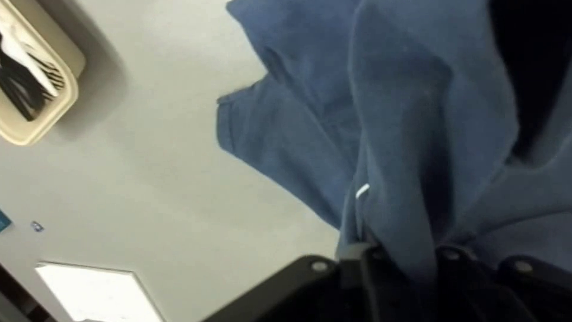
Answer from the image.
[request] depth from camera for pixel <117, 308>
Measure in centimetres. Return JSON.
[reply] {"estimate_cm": 69.5}
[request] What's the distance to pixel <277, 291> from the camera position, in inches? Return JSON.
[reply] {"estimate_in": 4.3}
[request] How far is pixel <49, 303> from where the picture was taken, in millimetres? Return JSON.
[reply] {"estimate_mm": 786}
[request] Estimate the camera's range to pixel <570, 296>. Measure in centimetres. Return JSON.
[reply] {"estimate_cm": 10.2}
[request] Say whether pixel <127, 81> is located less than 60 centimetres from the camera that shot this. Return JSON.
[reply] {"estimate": true}
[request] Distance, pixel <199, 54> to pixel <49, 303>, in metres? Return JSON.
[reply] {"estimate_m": 0.639}
